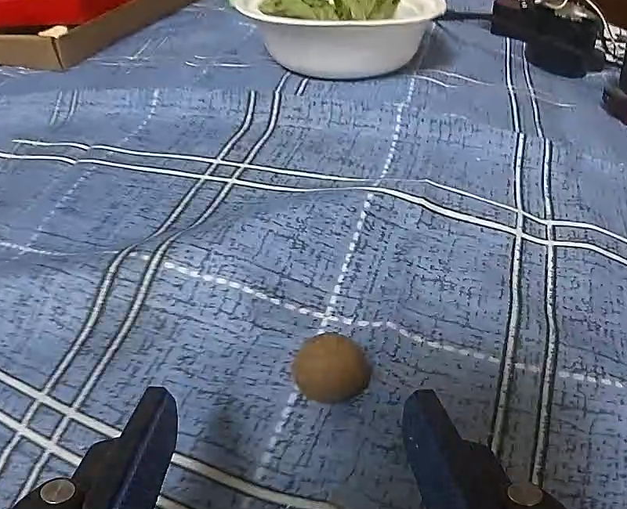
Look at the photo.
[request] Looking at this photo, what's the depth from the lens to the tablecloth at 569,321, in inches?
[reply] From the viewpoint of this photo, the tablecloth at 569,321 is 6.6 in away.
